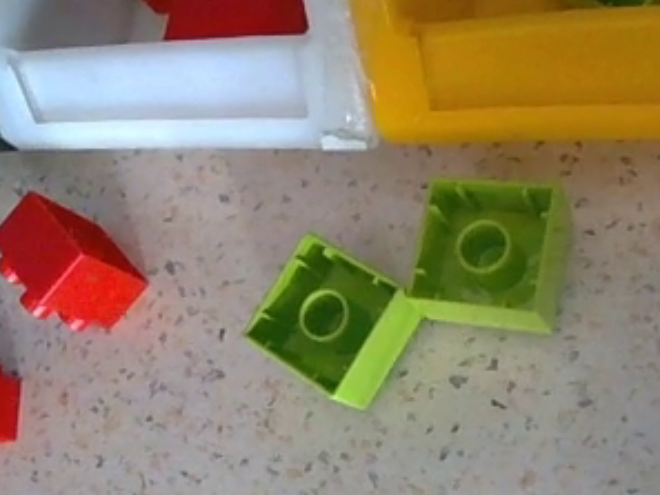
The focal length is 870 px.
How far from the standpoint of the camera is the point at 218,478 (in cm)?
23.6

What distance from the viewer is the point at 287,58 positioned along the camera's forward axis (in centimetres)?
21.6

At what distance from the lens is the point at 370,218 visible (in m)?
0.242

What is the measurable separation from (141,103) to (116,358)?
3.03 inches

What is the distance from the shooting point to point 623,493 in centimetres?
19.2

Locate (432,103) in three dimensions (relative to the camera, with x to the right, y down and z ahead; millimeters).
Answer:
(24, -33, 203)

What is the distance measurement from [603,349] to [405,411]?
0.169 feet

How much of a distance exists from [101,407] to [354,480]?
85mm

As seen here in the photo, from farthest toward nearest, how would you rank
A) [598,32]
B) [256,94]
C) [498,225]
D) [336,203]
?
[336,203]
[256,94]
[498,225]
[598,32]

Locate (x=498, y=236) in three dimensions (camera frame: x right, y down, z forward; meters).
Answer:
(0.040, -0.002, 0.206)

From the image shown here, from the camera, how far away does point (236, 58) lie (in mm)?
222

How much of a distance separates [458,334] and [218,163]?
0.315ft

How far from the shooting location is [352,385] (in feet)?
0.679

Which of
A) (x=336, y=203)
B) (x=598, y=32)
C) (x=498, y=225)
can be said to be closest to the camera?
(x=598, y=32)

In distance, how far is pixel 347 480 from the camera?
0.220 metres

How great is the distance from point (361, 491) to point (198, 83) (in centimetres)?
11.3

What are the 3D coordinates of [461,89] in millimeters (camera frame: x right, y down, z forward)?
(30, -35, 199)

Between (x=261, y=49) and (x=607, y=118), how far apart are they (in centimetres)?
8.5

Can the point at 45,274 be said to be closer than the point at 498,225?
No

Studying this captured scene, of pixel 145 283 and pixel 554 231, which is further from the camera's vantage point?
pixel 145 283

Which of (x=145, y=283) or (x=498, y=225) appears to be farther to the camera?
(x=145, y=283)

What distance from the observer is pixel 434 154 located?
0.240 metres

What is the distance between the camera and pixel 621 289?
8.16 inches
